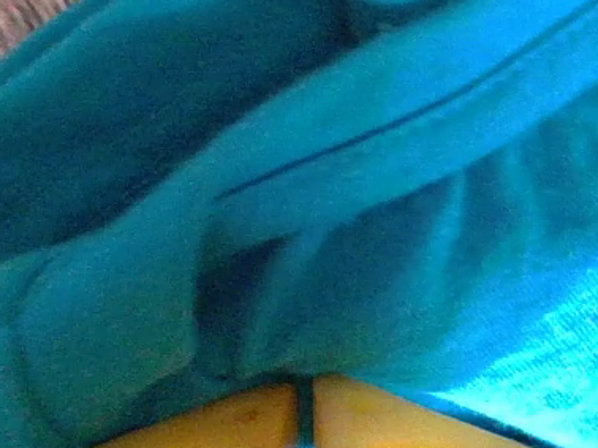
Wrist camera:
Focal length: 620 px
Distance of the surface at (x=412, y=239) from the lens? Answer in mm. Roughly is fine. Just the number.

88

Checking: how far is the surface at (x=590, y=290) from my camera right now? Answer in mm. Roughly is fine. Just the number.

97

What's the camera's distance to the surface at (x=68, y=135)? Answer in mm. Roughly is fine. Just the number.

72

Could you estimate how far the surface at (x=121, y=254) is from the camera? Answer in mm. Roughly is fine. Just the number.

73

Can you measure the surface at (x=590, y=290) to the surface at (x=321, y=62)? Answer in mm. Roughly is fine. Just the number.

56

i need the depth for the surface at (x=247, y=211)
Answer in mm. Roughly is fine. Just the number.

80

